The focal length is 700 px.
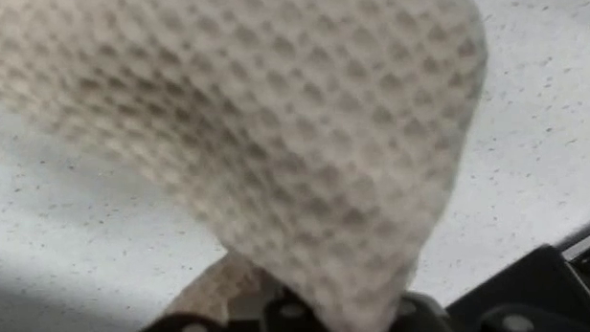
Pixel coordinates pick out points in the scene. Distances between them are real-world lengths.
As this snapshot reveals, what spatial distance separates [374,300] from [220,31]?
52 mm

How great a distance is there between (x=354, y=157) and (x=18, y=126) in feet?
0.75

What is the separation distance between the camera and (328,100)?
120mm

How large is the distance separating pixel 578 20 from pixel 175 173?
0.26 m

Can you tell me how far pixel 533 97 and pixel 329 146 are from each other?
265mm

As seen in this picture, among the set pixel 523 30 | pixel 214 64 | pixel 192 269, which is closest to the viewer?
pixel 214 64

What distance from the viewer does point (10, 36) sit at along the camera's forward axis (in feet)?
0.39

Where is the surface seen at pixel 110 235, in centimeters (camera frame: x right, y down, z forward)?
(-9.9, 3.7, 36.5)

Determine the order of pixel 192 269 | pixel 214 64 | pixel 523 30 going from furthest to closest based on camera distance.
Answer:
1. pixel 192 269
2. pixel 523 30
3. pixel 214 64

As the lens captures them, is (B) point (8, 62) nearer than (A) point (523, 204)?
Yes

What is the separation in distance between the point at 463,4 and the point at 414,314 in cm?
5.5

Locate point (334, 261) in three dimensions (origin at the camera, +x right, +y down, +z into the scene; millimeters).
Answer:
(6, 16, 121)

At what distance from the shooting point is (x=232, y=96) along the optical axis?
11.8 centimetres

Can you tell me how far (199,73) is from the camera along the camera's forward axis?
118 mm

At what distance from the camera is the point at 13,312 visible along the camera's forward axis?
0.40 m

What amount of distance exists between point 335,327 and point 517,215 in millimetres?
328

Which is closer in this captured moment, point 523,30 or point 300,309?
point 300,309

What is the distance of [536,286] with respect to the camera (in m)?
0.47

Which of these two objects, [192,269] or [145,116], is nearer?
[145,116]

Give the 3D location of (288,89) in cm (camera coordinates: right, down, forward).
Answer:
(-0.1, -1.3, 11.9)

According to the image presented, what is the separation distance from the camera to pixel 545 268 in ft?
1.52

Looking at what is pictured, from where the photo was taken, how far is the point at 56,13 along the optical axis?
0.12m

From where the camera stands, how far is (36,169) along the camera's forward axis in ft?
1.06
